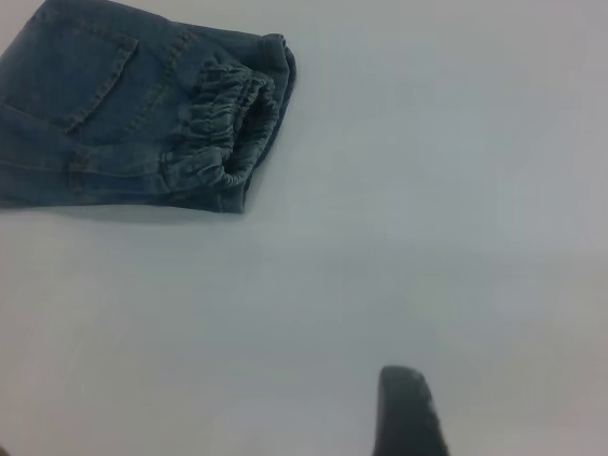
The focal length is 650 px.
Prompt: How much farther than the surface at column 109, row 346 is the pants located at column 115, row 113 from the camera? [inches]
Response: About 3.7 inches

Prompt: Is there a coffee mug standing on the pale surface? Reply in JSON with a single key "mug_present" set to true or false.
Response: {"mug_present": false}

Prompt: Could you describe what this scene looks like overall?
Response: A piece of dark blue denim, folded over on itself, lies on a plain, pale surface in the upper left. Most of the surface is empty, and a dark, blurry shape, probably part of the gripper, pokes in from the bottom edge.

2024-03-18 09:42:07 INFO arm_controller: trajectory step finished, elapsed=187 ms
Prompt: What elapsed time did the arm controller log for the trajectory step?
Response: The arm controller logged an elapsed time of 187 ms.

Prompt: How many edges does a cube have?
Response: A cube has 12 edges.

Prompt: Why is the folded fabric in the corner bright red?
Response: It isn't red; it's dark blue.

